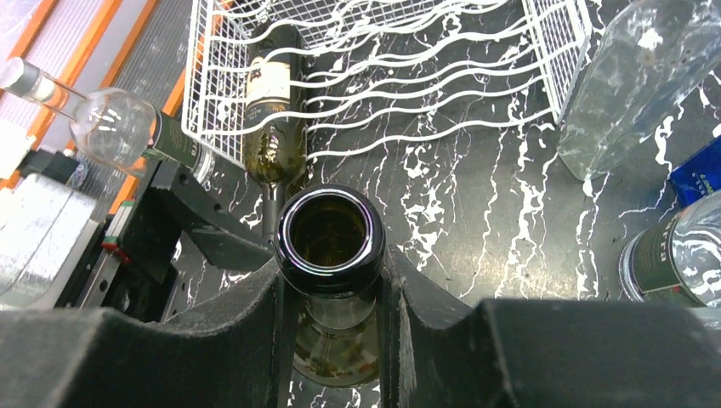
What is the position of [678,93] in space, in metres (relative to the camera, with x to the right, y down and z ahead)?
(0.205, -0.074, 0.236)

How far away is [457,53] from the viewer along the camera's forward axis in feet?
1.526

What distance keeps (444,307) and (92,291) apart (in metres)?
0.176

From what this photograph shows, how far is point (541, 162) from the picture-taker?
397mm

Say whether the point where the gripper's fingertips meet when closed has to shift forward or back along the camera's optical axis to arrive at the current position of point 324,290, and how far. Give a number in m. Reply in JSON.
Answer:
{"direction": "back", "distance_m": 0.046}

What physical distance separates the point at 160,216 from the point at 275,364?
0.514 ft

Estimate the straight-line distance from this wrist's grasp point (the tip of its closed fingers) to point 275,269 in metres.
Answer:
0.043

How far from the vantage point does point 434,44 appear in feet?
1.570

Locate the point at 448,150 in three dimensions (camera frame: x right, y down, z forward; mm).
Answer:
(102, -67, 433)

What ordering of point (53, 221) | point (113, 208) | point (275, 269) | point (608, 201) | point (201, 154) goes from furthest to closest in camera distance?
point (113, 208) → point (201, 154) → point (608, 201) → point (53, 221) → point (275, 269)

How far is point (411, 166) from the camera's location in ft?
1.449

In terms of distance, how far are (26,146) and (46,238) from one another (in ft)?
0.128

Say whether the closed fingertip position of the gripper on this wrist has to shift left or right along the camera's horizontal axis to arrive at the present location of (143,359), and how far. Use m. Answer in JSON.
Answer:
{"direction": "left", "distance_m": 0.018}

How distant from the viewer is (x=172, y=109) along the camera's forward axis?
564mm

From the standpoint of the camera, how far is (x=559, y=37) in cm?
42.0

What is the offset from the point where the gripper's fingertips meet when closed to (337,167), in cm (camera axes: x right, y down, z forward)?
(-2.3, -6.9, 32.2)

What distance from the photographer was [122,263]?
7.62 inches

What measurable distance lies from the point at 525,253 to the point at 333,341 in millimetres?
300

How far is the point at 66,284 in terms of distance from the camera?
0.523ft

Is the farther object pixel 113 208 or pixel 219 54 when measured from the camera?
pixel 113 208

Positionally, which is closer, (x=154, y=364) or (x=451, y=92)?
(x=154, y=364)

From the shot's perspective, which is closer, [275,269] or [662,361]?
[662,361]

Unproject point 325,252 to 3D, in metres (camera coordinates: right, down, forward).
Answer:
(-0.013, 0.016, 0.132)

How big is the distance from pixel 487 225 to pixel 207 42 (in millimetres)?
374

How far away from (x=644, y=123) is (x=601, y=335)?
314 mm

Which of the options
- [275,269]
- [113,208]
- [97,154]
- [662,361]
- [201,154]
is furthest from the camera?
[113,208]

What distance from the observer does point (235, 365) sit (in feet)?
0.217
